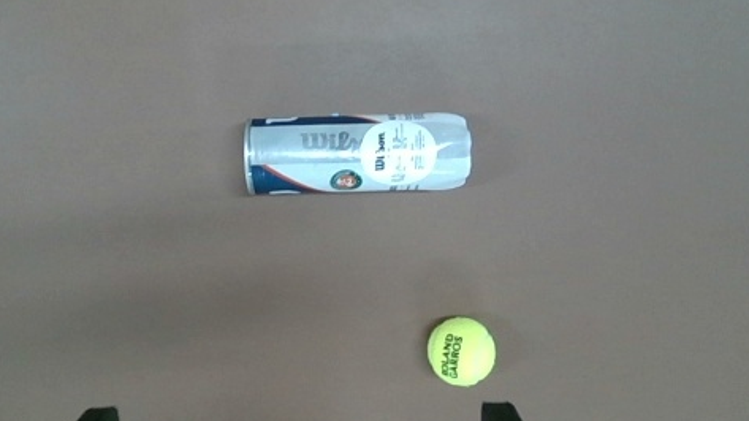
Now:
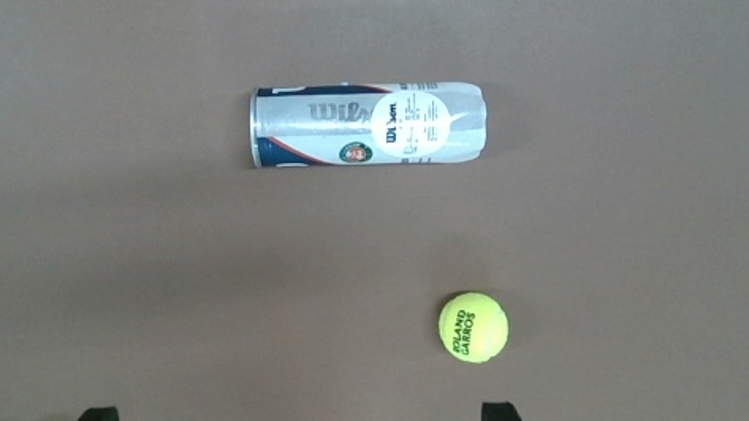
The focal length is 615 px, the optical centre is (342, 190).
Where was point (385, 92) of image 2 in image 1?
[374, 122]
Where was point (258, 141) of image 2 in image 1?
[252, 169]
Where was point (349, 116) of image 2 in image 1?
[339, 145]
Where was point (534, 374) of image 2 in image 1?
[521, 397]
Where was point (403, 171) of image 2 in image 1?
[391, 198]
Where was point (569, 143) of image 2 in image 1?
[551, 171]
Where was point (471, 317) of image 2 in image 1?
[458, 340]
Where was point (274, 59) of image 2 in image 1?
[268, 91]
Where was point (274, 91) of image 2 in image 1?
[267, 121]
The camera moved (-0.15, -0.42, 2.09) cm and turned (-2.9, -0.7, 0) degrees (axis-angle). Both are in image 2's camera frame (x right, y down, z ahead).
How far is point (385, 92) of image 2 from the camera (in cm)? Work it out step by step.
In image 1: (374, 122)
Lens distortion: small
Without the rotation = (374, 122) rotated by (2.9, 0.7, 0) degrees = (382, 90)
Parallax in x = 382 - 385 = -3 px, too small to triangulate
Estimated depth ~ 55.1 cm
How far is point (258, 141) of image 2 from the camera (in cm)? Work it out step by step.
In image 1: (252, 169)
Lens distortion: small
Without the rotation = (252, 169) rotated by (2.9, 0.7, 0) degrees = (259, 138)
Parallax in y = 138 - 141 = -3 px, too small to triangulate
Estimated depth ~ 54.4 cm
